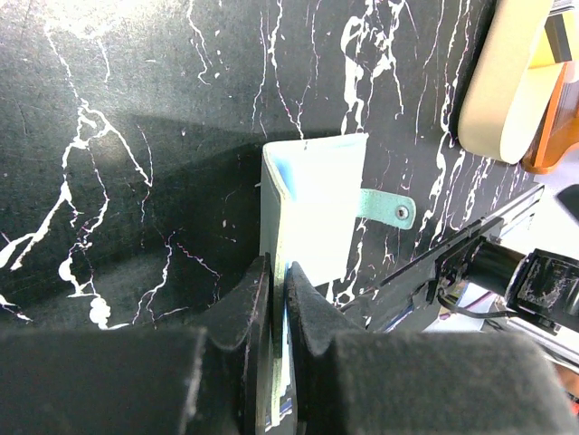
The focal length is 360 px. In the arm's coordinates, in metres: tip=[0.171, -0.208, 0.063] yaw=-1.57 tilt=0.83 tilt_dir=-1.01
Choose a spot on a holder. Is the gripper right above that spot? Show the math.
Holder: pixel (317, 195)
Going straight down, the gripper lands at: (213, 224)
Error right in the picture ≈ 0.059 m
Error up in the picture ≈ 0.004 m
Picture right, in the arm's axes = (cos(yaw), sin(yaw)) = (cos(-1.57), sin(-1.57)) = (0.001, -1.000)
Picture up, in the arm's axes = (-sin(yaw), cos(yaw)) = (1.000, 0.001)
Move = error right × picture right + error up × picture up = 0.059 × (0.001, -1.000) + 0.004 × (1.000, 0.001) = (0.004, -0.059) m
New position = tip + move = (0.171, -0.208) + (0.004, -0.059) = (0.175, -0.267) m
Distance to move = √(0.004² + (-0.059)²) = 0.059 m
Lined up (within 0.02 m)? 0.059 ≥ 0.02, so no
